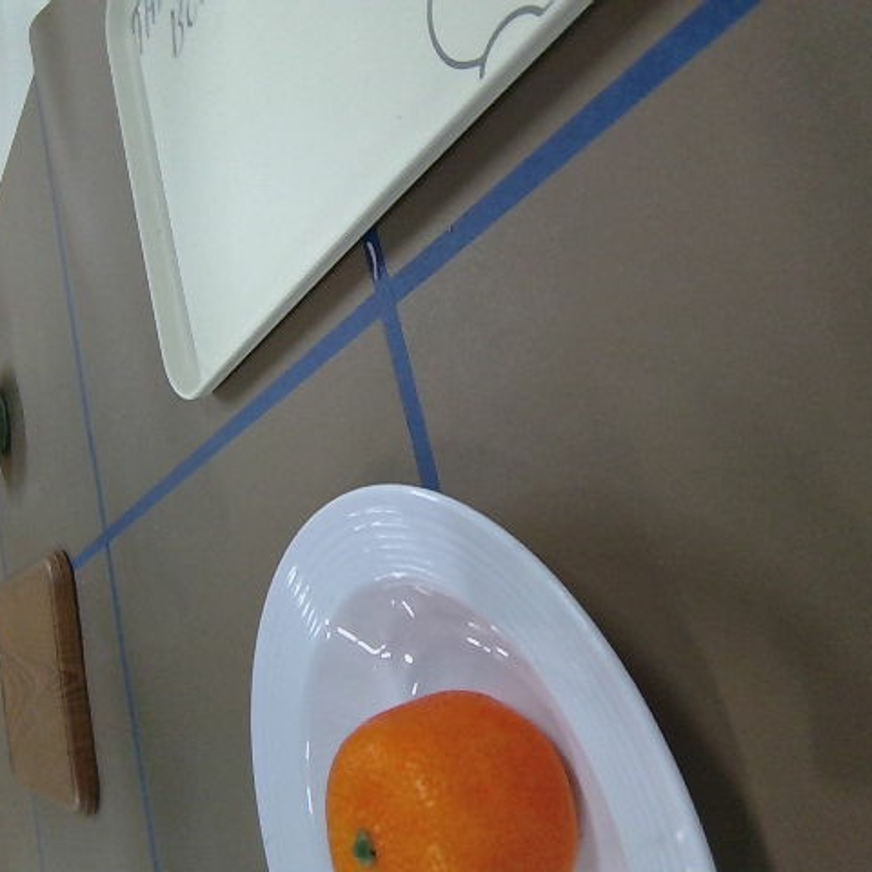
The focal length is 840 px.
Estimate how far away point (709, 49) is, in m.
0.199
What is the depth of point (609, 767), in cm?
19.3
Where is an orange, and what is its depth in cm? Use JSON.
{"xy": [447, 782], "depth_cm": 21.9}
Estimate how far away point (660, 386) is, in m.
0.216
